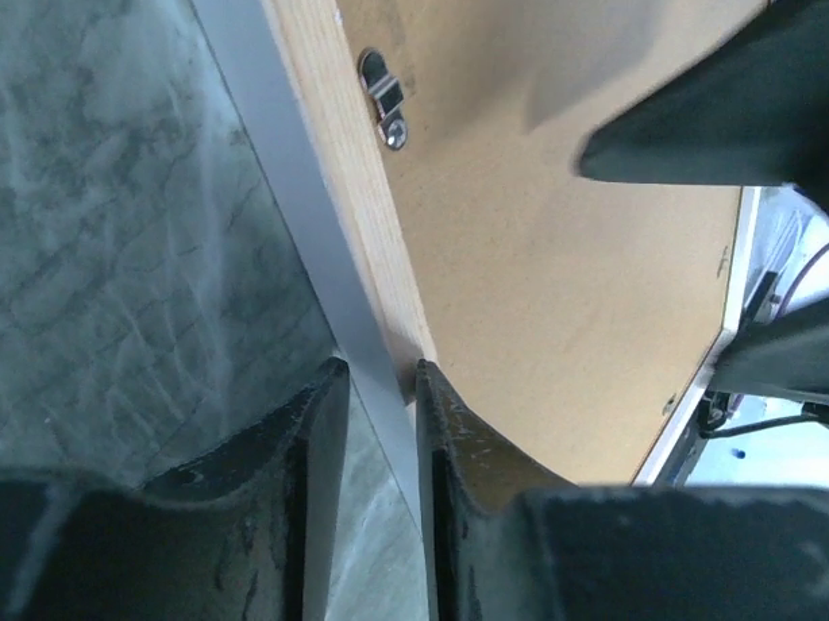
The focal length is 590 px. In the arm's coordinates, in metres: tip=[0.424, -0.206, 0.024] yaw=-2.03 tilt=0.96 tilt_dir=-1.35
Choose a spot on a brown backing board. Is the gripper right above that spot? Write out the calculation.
Brown backing board: pixel (570, 266)
Where the gripper would land: (379, 369)
Error right in the image ≈ 0.111 m
Error up in the image ≈ 0.003 m
Image right, in the arm's axes = (cos(yaw), sin(yaw)) = (cos(-2.03), sin(-2.03)) = (-0.443, -0.896)
Image up, in the arm's axes = (-sin(yaw), cos(yaw)) = (0.896, -0.443)
Move = error right * image right + error up * image up = 0.111 * (-0.443, -0.896) + 0.003 * (0.896, -0.443) = (-0.046, -0.101) m
Goal = tip + move = (0.424, -0.206) + (-0.046, -0.101) = (0.378, -0.307) m
Length of the move = sqrt((-0.046)^2 + (-0.101)^2) = 0.111 m
Lined up (within 0.02 m)? 0.111 >= 0.02, so no
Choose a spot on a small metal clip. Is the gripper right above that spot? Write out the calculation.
Small metal clip: pixel (378, 81)
Where the gripper would land: (379, 369)
Error right in the image ≈ 0.003 m
Error up in the image ≈ 0.069 m
Image right, in the arm's axes = (cos(yaw), sin(yaw)) = (cos(-2.03), sin(-2.03)) = (-0.443, -0.896)
Image up, in the arm's axes = (-sin(yaw), cos(yaw)) = (0.896, -0.443)
Move = error right * image right + error up * image up = 0.003 * (-0.443, -0.896) + 0.069 * (0.896, -0.443) = (0.060, -0.033) m
Goal = tip + move = (0.424, -0.206) + (0.060, -0.033) = (0.484, -0.239) m
Length of the move = sqrt(0.060^2 + (-0.033)^2) = 0.068 m
Lined up (within 0.02 m)? 0.068 >= 0.02, so no
